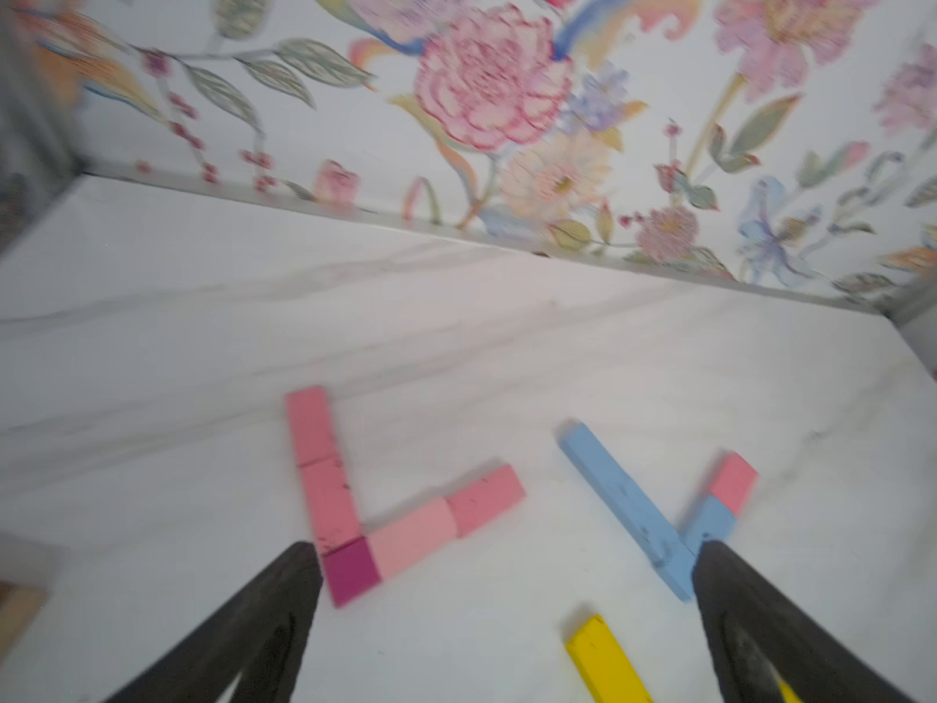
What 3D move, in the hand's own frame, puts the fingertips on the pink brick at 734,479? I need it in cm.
21.5 to the right; 19.1 down; 21.8 forward
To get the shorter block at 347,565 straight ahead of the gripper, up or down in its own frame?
down
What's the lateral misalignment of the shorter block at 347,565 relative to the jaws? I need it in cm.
10.7 to the left
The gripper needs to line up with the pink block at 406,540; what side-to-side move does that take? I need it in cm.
7.2 to the left
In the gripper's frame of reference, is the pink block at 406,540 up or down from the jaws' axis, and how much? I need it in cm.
15.4 down
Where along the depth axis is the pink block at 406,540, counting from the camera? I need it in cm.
27.8
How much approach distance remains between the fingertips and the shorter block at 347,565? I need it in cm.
10.9
